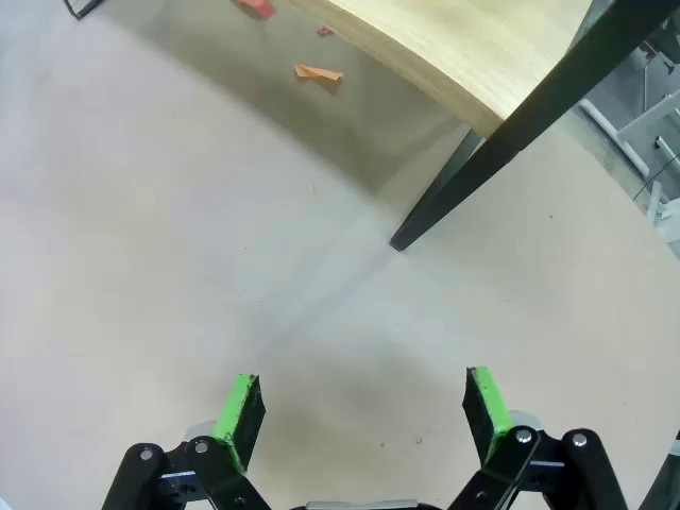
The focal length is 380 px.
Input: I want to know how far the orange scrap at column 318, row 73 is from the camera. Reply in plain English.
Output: Around 28.2 centimetres.
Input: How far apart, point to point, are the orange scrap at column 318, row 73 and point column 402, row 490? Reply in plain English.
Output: It comes to 32.5 centimetres.
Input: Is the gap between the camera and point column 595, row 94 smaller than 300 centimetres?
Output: Yes
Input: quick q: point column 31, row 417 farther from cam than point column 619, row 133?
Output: No
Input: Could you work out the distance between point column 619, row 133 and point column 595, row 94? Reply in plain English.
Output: I'd say 28.0 centimetres.
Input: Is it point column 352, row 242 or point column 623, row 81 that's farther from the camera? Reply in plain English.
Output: The more distant is point column 623, row 81.
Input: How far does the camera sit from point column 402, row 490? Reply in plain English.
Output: The depth is 24.2 centimetres.
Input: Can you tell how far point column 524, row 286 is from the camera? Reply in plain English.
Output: Roughly 27.5 centimetres from the viewpoint.
